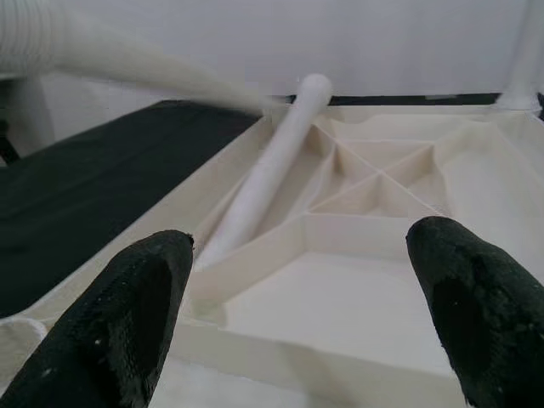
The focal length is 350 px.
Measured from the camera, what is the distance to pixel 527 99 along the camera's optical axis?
1.249 feet

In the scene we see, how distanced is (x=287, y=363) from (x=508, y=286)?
0.114 metres

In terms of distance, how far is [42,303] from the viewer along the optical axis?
167 mm

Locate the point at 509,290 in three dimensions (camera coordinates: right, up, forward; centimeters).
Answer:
(4.3, -1.6, 6.2)

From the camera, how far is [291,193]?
0.309 metres

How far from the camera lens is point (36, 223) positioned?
345 millimetres

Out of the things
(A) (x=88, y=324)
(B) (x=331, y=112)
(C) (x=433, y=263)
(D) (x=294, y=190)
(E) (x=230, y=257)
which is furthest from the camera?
(B) (x=331, y=112)

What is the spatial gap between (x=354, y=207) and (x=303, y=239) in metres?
0.056

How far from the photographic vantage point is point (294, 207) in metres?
0.290

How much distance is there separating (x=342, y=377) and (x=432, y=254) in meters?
0.086

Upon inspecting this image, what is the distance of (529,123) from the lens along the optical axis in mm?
359

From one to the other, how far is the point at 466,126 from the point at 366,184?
7.29 inches

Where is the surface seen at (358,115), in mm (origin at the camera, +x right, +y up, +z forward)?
(107, 105, 430)

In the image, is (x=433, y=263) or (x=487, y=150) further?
(x=487, y=150)

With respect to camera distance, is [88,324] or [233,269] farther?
[233,269]

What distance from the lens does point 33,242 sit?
1.025 feet

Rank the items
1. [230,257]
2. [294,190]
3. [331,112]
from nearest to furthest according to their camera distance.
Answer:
[230,257]
[294,190]
[331,112]

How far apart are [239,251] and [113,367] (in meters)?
0.157

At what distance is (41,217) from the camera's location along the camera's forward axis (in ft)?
1.169

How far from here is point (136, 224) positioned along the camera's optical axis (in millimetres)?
225

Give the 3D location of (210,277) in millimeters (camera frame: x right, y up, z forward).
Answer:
(-37, -46, 205)

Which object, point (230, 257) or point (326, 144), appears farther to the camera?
point (326, 144)

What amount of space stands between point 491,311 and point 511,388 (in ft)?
0.042
